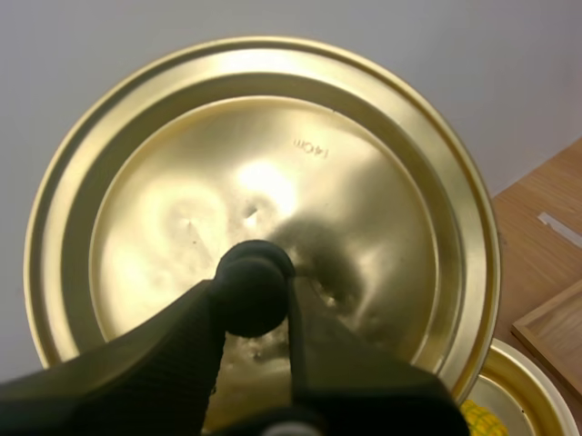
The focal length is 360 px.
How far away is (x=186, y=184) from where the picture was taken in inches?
5.81

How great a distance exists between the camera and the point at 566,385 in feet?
1.07

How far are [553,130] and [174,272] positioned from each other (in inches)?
19.11

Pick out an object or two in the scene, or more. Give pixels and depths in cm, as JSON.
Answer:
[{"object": "black knob", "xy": [253, 288], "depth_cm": 11.6}]

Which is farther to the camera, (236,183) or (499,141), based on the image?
(499,141)

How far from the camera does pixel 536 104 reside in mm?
394

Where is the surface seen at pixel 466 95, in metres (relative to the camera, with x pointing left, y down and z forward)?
(-0.168, -0.120, 0.349)

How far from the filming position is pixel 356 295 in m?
0.15

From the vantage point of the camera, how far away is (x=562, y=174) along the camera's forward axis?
456 millimetres

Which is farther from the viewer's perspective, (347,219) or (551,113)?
(551,113)

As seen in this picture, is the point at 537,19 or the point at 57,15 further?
the point at 537,19

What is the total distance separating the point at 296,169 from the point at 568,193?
448 mm

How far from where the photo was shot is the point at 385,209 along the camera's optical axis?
0.15 metres

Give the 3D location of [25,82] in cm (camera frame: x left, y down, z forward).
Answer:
(17.1, -8.5, 22.1)

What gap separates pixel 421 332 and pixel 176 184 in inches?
4.69

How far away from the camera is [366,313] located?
14.7 centimetres

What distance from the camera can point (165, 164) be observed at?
5.80 inches

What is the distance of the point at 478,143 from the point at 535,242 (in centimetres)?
14.3
